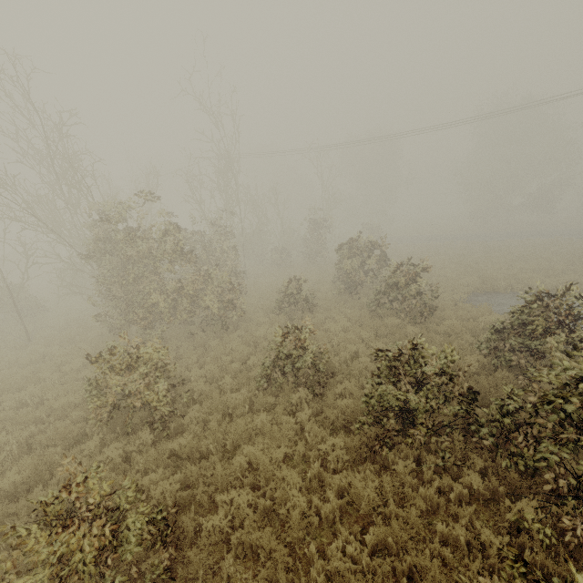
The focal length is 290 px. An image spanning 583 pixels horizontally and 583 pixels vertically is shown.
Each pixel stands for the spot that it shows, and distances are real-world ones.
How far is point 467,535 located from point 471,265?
20.0 m

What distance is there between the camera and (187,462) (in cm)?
670

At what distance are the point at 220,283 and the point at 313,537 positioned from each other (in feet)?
33.1

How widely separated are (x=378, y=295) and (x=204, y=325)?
8268 mm

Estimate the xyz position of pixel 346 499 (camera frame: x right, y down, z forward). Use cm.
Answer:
(100, 378, 529)

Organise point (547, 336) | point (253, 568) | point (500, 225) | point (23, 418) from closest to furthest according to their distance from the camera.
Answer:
point (253, 568)
point (547, 336)
point (23, 418)
point (500, 225)

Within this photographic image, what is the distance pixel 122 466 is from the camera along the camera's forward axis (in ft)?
21.5

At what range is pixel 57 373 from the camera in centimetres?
1090

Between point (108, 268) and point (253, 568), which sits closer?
point (253, 568)

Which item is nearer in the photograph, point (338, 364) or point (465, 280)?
point (338, 364)

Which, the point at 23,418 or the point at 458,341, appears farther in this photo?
the point at 458,341

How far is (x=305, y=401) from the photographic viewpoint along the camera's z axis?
8453 mm

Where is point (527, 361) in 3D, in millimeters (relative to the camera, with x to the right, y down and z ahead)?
(6804, 2006, 8391)

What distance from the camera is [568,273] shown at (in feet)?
55.8

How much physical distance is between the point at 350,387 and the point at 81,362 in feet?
33.3

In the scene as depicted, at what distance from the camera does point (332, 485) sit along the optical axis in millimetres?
5707

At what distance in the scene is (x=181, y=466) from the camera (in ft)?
20.5

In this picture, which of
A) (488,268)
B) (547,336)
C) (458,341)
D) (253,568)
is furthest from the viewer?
(488,268)

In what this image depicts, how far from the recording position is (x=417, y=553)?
4.45 metres

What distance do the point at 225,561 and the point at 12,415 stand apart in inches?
304

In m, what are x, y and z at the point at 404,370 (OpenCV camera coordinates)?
(2.47, 1.73, 6.40)
